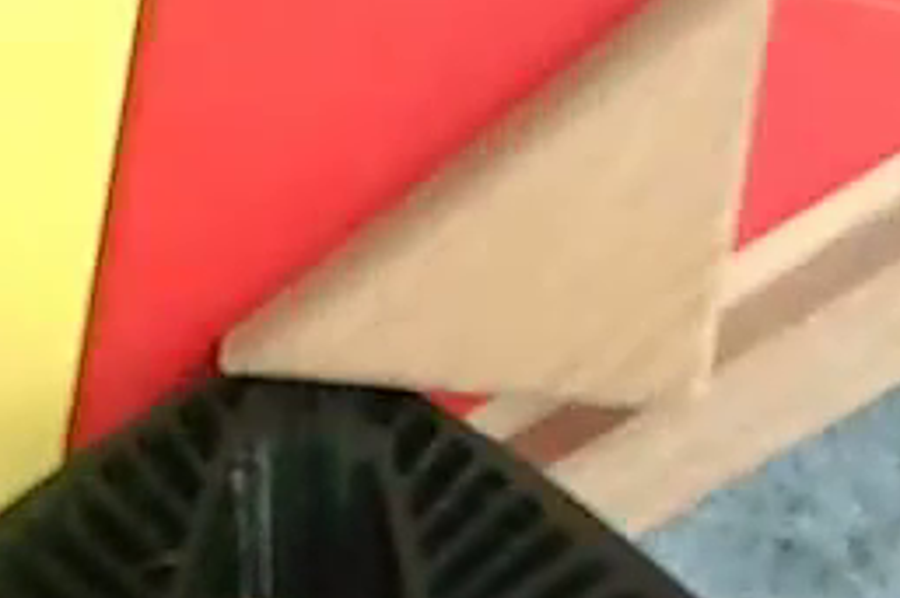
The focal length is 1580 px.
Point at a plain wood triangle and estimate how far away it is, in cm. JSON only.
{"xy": [569, 201], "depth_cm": 11.0}
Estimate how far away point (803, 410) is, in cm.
12.5
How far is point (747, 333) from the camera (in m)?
0.124
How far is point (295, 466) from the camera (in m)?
0.111
